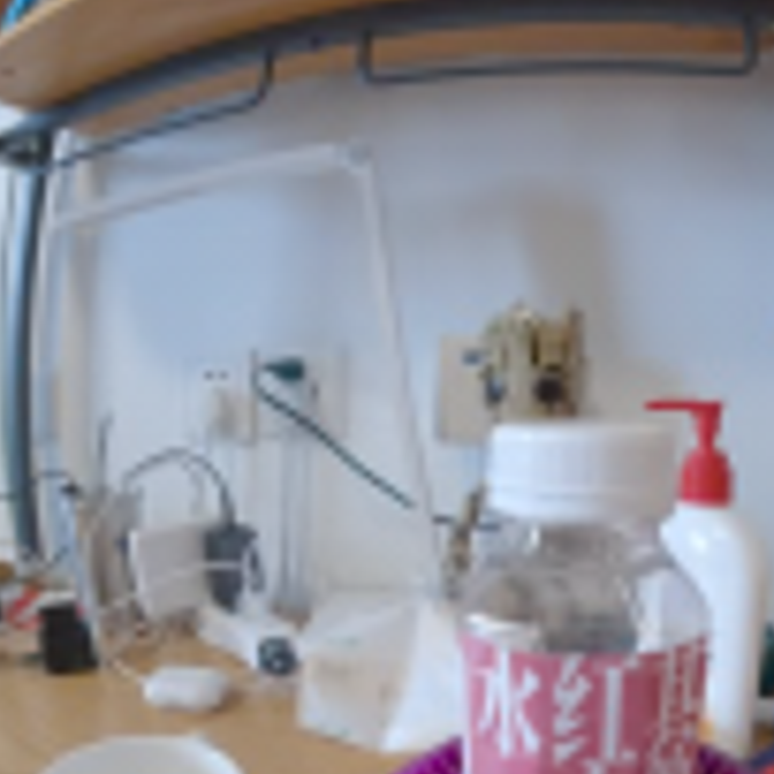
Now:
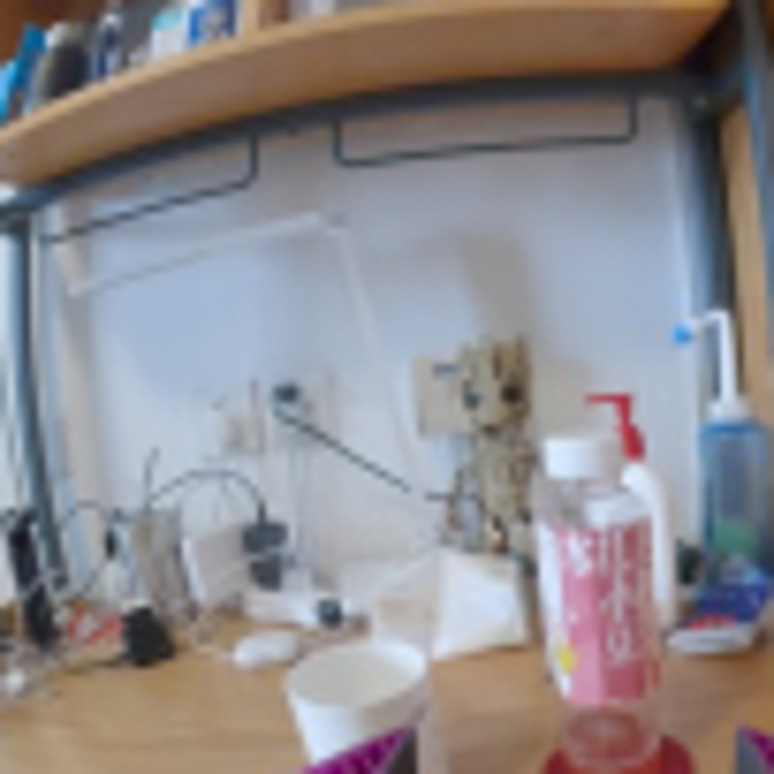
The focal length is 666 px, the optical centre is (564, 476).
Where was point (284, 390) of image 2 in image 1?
[285, 366]
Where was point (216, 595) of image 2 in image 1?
[163, 604]
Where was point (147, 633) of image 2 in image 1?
[68, 635]
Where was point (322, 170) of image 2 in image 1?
[364, 105]
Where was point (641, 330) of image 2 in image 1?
[750, 333]
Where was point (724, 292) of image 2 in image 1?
out of view
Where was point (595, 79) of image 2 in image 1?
out of view
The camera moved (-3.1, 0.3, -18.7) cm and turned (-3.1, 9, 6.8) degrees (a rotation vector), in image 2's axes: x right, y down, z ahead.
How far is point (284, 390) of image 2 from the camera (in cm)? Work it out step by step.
Match in image 1: (285, 366)
Lens distortion: too large to triangulate
Estimated depth ~ 67.7 cm
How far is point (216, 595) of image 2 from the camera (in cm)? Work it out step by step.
Match in image 1: (163, 604)
Lens distortion: too large to triangulate
Estimated depth ~ 59.9 cm
